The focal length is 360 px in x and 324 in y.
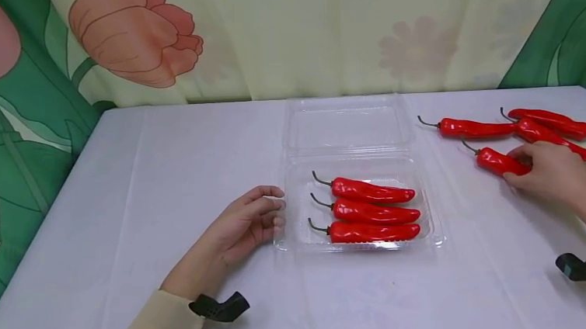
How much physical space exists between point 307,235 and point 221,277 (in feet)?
0.456

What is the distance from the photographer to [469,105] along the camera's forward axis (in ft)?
2.229

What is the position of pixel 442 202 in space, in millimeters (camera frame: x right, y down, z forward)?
(239, 67, 578)

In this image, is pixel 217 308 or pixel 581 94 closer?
pixel 217 308

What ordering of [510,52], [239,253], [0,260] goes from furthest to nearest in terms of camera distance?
[510,52]
[0,260]
[239,253]

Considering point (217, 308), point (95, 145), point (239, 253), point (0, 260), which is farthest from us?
point (95, 145)

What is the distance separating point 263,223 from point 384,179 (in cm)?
21.6

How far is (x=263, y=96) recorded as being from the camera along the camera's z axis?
0.761 metres

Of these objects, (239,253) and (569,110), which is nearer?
(239,253)

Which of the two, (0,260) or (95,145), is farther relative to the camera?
(95,145)

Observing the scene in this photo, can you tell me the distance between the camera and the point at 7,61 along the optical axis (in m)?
0.578

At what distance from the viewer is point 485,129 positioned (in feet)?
1.999

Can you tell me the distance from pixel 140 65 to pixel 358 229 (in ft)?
1.680

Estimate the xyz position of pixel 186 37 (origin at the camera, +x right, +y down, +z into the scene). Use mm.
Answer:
(-200, -266, 671)

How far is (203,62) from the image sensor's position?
71.5 cm

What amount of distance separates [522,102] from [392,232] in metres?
0.413

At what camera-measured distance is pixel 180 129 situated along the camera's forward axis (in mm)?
729

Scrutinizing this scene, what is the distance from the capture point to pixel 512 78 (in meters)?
0.703

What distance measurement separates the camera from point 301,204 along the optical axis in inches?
23.63

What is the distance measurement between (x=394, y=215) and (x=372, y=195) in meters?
0.048

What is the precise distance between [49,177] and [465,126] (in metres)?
0.739

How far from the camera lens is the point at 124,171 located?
698mm

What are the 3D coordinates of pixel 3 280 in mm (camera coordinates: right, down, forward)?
(-431, 189, 593)
